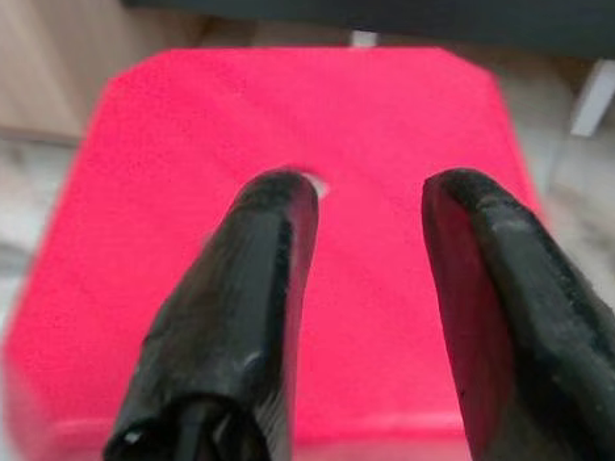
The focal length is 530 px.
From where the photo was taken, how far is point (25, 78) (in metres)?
0.752

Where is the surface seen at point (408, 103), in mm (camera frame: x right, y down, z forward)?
(65, -83, 336)

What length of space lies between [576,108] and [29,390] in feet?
3.090

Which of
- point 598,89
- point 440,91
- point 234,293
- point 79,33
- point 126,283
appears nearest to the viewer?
point 234,293

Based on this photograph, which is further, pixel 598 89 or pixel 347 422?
pixel 598 89

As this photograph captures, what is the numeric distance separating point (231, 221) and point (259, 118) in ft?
0.872

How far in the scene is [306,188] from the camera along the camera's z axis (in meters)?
0.089

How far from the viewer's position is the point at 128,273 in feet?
0.867

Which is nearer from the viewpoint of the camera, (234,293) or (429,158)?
(234,293)

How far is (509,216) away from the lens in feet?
0.228

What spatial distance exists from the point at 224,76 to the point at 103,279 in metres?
0.162

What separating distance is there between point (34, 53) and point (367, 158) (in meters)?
0.600

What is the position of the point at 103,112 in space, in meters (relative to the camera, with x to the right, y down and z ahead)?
(-0.130, -0.076, 0.338)

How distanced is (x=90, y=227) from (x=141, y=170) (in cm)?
4.4

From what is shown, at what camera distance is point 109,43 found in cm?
80.5

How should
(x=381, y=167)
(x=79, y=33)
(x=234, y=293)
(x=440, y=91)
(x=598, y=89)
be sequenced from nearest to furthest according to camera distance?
(x=234, y=293) < (x=381, y=167) < (x=440, y=91) < (x=79, y=33) < (x=598, y=89)

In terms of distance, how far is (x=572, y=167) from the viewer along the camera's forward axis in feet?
2.926

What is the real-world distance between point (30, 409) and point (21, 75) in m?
0.663

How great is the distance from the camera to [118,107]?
33.9 cm

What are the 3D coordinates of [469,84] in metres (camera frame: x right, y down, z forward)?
(0.109, -0.099, 0.346)

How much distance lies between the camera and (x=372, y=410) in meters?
0.219

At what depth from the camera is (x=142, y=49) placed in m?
0.894

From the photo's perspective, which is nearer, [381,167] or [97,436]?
[97,436]
